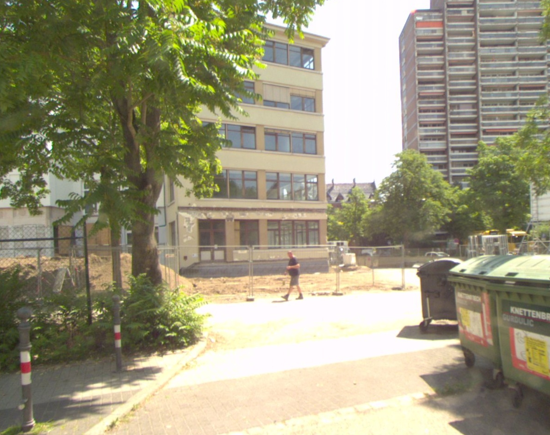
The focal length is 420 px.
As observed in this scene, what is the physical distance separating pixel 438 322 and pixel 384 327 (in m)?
1.52

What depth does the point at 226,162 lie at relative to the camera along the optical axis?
35241mm

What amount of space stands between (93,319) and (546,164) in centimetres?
1052

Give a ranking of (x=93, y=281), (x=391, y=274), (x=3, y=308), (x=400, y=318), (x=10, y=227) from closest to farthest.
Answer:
(x=3, y=308)
(x=400, y=318)
(x=93, y=281)
(x=391, y=274)
(x=10, y=227)

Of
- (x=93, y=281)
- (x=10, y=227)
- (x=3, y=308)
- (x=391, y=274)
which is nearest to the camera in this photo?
(x=3, y=308)

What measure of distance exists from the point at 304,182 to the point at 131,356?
107 feet

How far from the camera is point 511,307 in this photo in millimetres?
3448

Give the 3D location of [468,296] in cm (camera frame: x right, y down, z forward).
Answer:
(227, 91, 462)

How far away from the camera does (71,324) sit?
7225mm

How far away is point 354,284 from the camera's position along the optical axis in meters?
21.6

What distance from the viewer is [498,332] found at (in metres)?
3.68

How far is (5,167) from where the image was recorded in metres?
7.71

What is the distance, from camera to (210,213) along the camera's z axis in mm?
34446

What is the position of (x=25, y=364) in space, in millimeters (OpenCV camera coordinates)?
(-3419, 2061, 5978)

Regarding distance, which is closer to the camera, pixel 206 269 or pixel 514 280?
pixel 514 280

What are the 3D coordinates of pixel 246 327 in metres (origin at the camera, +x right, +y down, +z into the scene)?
(-0.63, 2.69, 10.11)

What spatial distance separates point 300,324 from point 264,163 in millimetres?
27436

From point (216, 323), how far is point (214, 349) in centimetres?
340

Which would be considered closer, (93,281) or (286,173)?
(93,281)

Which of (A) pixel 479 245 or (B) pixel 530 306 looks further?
(A) pixel 479 245

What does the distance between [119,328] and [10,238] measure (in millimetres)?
35578

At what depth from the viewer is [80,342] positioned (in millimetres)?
6558

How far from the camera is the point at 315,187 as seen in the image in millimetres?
38947
